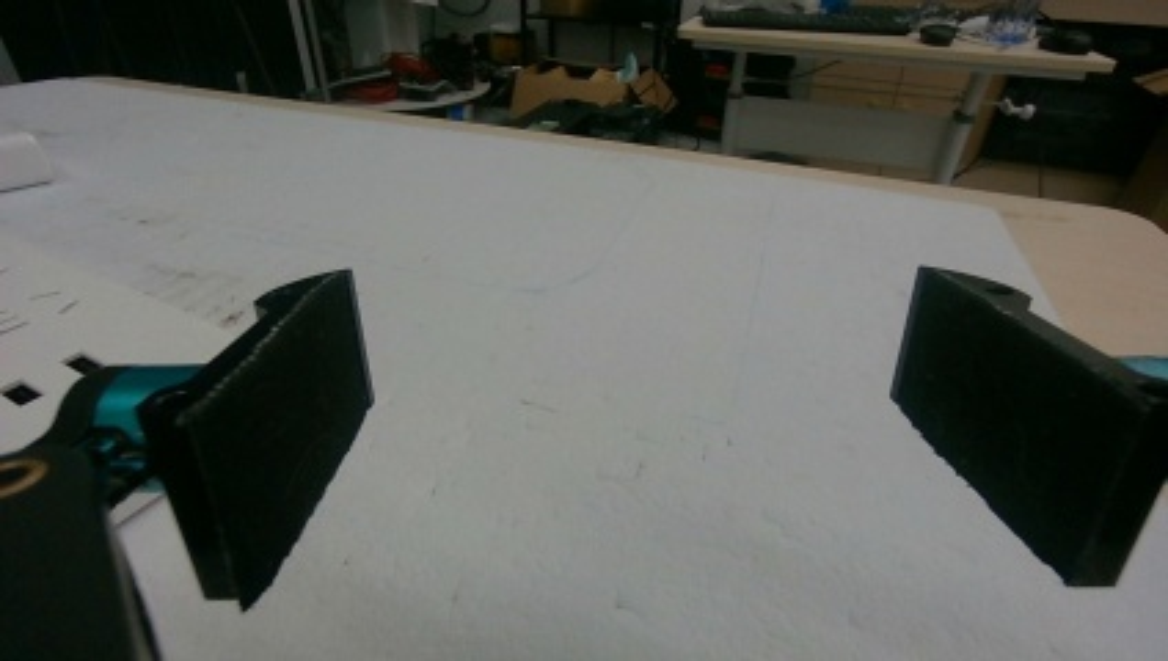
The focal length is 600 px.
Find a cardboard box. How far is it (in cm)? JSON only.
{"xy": [552, 81], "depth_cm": 238.5}
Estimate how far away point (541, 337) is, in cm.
22.7
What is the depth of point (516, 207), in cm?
32.9
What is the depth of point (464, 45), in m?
2.664
